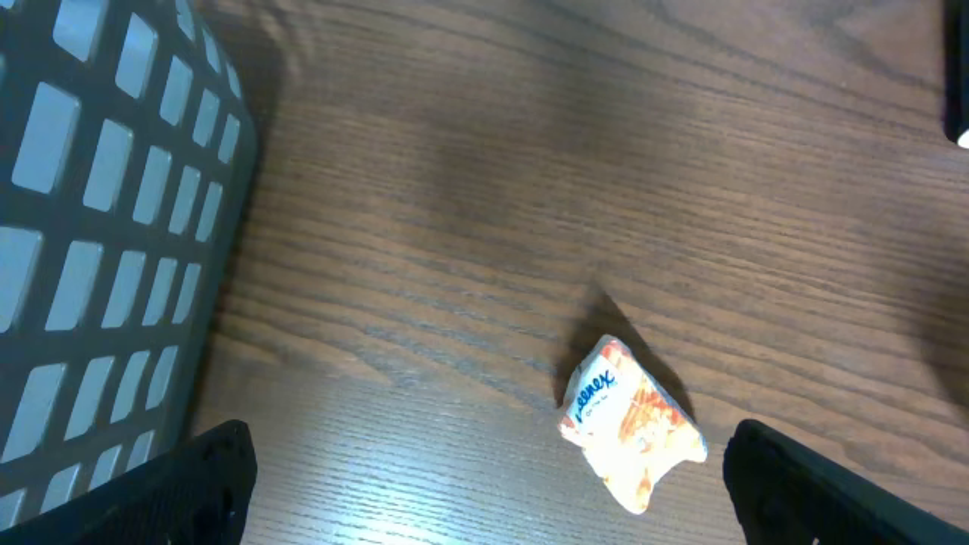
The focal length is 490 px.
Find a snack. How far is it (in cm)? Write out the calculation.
Position in the image: (633, 432)
Edge pixels: (577, 368), (664, 472)
Span in the image = sqrt((664 - 577)^2 + (472 - 368)^2) = 136 px
Real span: about 6.0 cm
Depth = focal length * real span / span in the image = 490 * 6.0 / 136 = 21.6 cm
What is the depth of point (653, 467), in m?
0.218
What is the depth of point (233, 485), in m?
0.089
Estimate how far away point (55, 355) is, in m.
0.141
